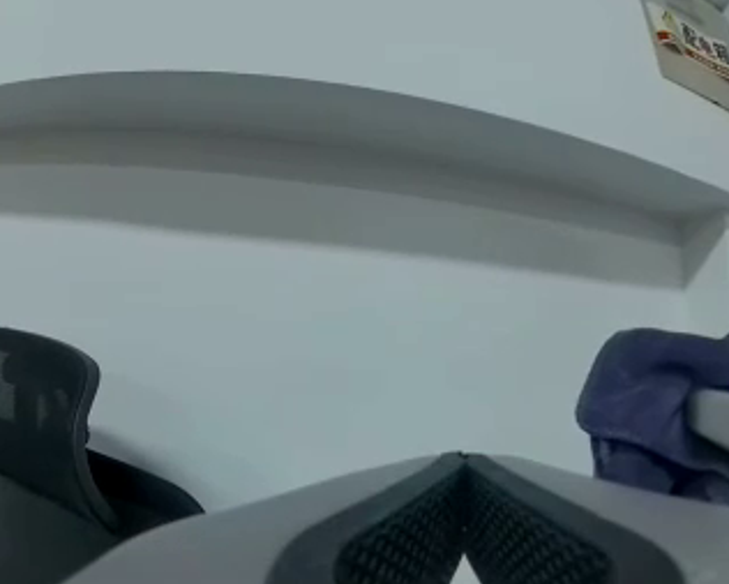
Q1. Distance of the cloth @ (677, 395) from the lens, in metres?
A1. 0.133 metres

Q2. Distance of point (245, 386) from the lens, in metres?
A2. 0.510 metres

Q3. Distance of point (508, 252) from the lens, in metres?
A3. 0.525 metres

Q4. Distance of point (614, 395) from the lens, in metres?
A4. 0.156 metres

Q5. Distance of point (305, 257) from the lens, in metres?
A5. 0.526 metres

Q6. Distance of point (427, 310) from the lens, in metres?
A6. 0.517 metres

